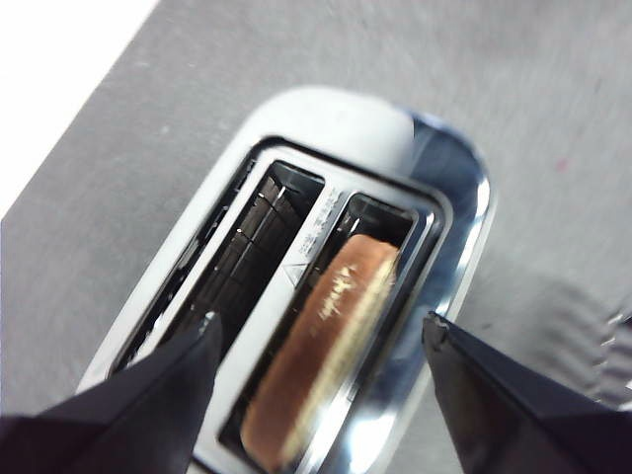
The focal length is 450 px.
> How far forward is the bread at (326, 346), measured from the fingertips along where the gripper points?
34 millimetres
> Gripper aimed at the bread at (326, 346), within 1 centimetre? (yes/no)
No
